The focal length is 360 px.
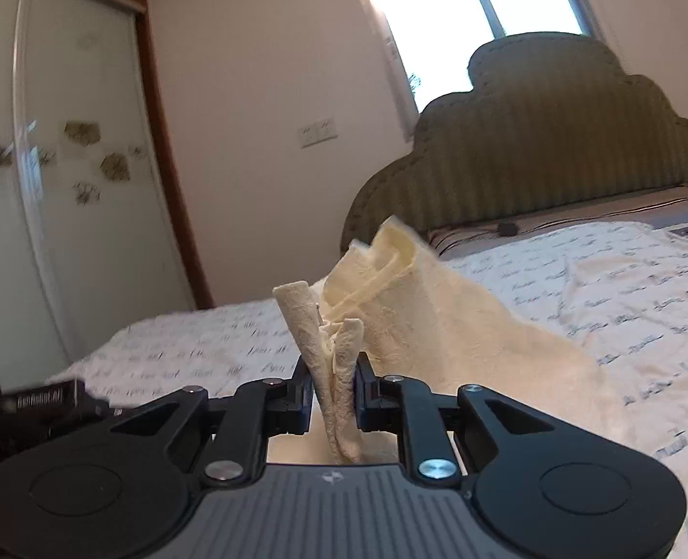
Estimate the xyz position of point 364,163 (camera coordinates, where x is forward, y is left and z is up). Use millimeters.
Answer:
(1488, -90, 495)

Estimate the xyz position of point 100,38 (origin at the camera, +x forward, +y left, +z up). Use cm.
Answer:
(116.7, 117.2, 117.7)

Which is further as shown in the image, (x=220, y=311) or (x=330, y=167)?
(x=330, y=167)

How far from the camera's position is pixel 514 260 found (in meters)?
0.633

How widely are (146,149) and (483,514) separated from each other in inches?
74.89

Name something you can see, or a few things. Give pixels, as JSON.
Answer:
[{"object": "bed", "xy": [652, 302]}, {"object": "cream pants", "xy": [458, 321]}]

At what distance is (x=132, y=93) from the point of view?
1.420m

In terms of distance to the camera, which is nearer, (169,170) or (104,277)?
(104,277)

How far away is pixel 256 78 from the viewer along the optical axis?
57.96 inches

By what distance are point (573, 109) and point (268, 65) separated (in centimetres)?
138.1

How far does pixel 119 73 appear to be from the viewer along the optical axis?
52.16 inches

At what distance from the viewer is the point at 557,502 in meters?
0.044

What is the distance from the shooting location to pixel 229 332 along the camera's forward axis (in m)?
0.663

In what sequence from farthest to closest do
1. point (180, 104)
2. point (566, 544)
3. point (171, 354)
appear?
point (180, 104) → point (171, 354) → point (566, 544)

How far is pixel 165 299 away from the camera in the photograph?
1529mm

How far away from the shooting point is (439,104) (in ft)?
4.346

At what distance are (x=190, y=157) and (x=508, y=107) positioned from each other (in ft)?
4.896

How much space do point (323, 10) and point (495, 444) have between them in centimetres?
181.0
